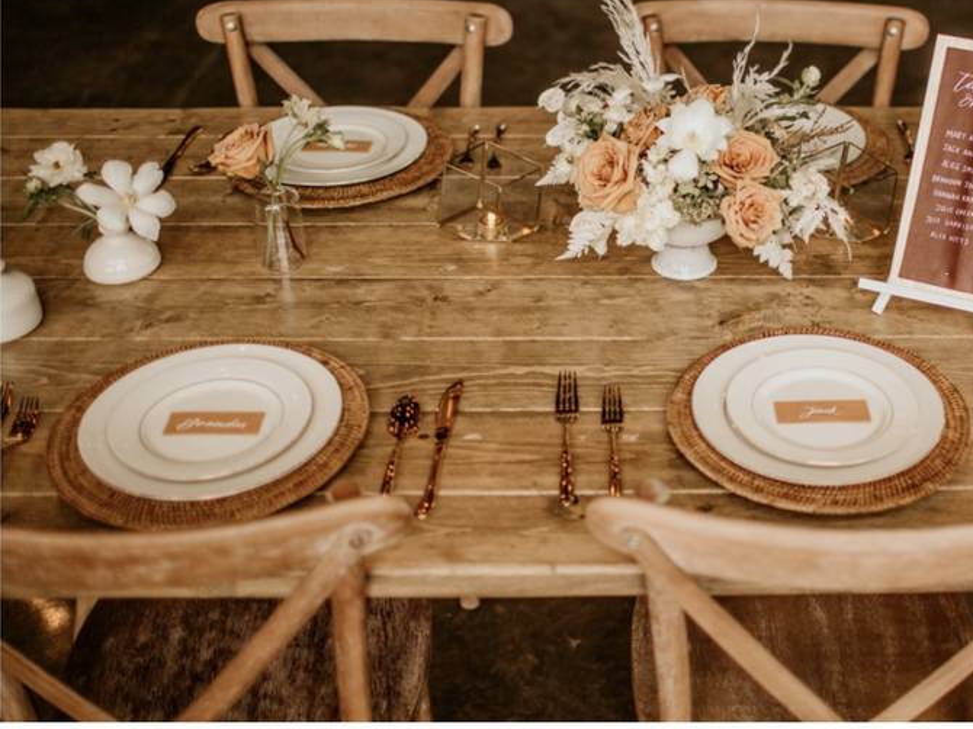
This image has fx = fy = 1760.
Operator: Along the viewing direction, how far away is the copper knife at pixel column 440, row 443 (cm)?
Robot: 185.1 centimetres
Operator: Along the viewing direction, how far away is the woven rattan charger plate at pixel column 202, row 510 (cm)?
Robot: 174.6 centimetres
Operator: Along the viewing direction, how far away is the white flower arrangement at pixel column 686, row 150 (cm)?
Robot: 196.1 centimetres
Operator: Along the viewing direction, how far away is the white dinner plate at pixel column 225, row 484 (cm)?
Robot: 177.1 centimetres
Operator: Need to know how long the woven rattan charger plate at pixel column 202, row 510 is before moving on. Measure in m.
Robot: 0.317 metres
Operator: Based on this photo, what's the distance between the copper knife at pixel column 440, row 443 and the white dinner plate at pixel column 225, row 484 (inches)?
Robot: 8.8 inches
